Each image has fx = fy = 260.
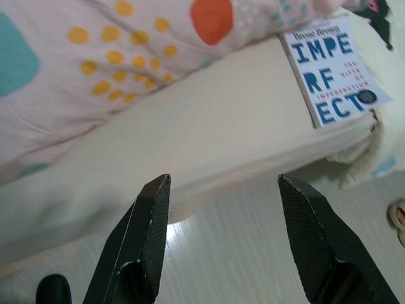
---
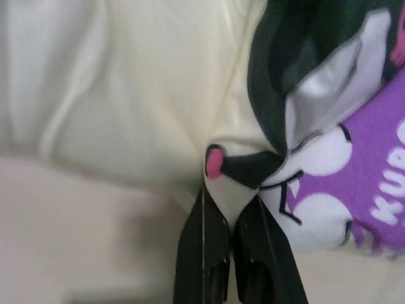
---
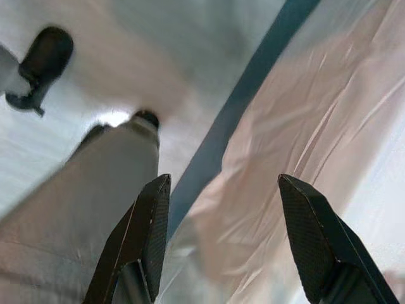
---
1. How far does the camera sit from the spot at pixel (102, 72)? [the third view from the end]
~25.8 cm
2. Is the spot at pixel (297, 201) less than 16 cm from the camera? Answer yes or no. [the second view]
yes
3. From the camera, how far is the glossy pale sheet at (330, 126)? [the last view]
~26.2 cm
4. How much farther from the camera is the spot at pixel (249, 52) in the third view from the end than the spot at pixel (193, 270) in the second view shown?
35.7 cm
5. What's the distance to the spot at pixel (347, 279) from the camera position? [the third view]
~6.9 cm
